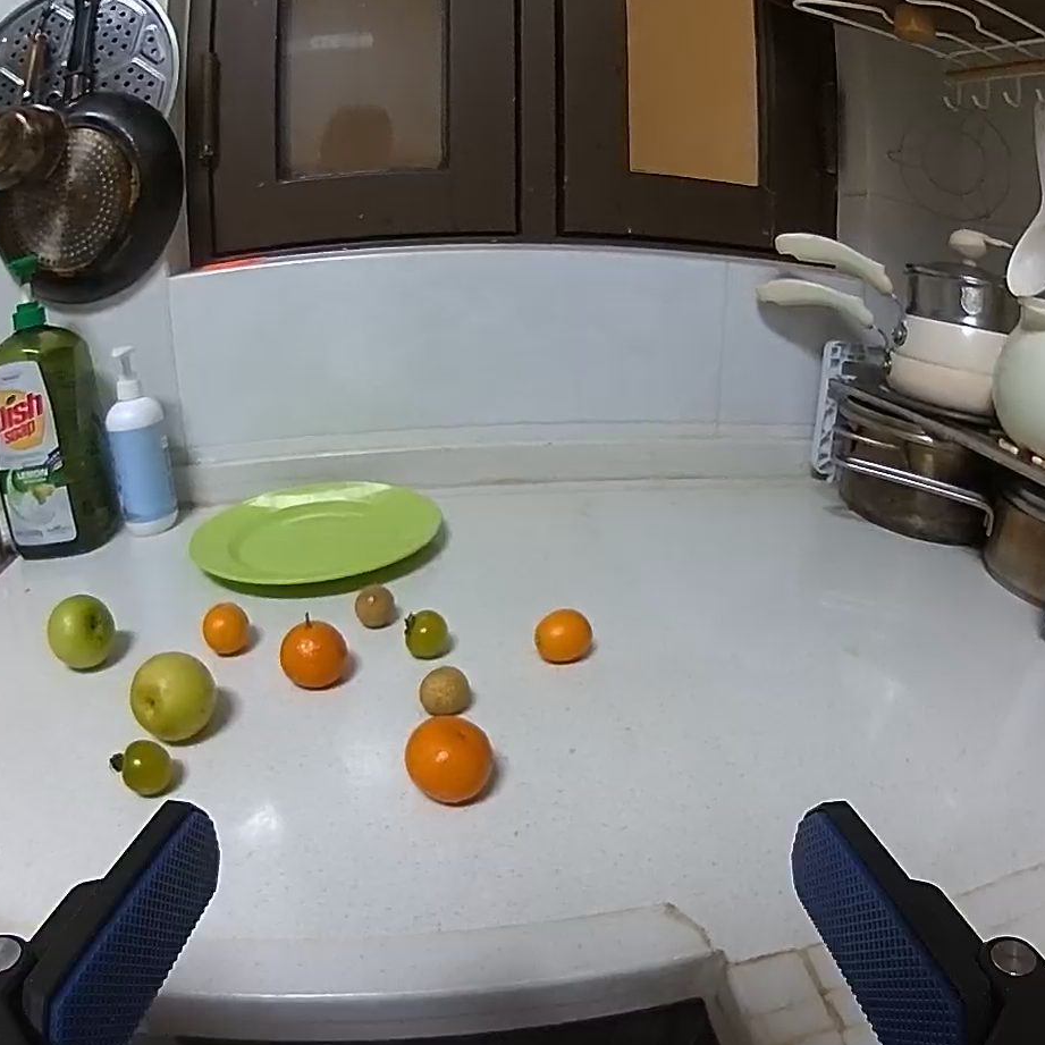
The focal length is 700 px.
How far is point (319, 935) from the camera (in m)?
0.25
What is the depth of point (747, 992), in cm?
22.5
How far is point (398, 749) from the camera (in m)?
0.36
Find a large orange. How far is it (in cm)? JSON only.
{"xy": [448, 756], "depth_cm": 31.2}
